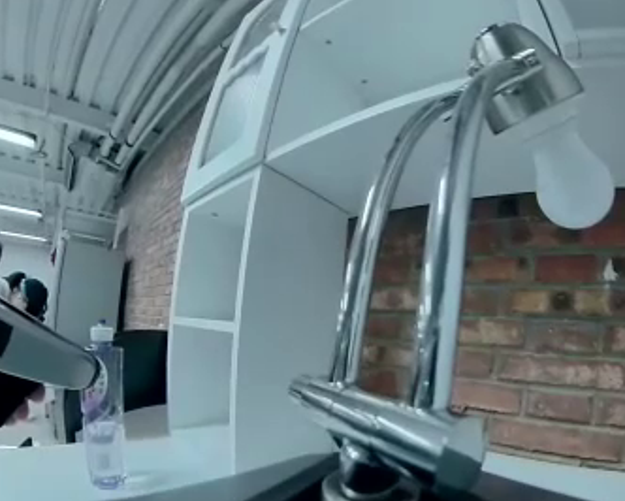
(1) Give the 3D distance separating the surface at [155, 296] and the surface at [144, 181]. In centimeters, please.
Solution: 151.4 centimeters
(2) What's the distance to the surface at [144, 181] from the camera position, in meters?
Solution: 2.655 meters
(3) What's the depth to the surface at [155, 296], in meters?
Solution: 1.650 meters
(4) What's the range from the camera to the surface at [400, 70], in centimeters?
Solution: 58.3 centimeters
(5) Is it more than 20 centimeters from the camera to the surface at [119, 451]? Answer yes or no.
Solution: yes
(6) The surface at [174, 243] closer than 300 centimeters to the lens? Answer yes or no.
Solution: yes
